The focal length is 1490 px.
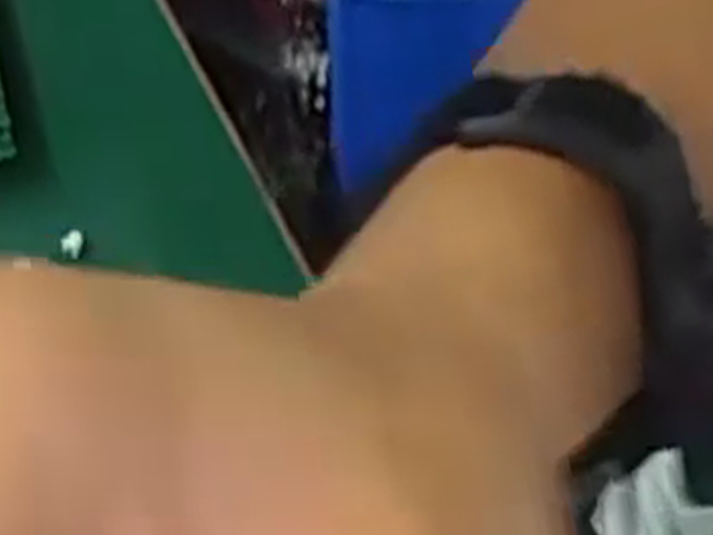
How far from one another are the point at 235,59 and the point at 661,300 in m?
0.59

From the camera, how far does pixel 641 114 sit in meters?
0.24

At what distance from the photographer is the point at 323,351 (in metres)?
0.14

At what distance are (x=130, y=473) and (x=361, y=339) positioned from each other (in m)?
0.03

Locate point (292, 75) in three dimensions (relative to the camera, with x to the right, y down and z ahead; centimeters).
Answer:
(-3.6, -10.7, 83.4)

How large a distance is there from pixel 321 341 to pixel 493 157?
8.6 cm

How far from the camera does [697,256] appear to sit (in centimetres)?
23.4

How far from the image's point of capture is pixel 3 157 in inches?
13.31

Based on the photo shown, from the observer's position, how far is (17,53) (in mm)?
358

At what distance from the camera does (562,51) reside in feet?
1.10

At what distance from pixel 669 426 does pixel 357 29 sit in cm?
32.7

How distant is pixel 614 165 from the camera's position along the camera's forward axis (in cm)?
22.8

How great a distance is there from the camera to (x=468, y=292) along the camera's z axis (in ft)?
0.61

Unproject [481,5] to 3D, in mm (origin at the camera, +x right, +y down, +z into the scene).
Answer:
(43, -91, 525)

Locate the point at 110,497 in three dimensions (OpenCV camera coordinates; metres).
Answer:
(-0.021, 0.020, 0.127)

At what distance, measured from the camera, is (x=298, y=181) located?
844mm
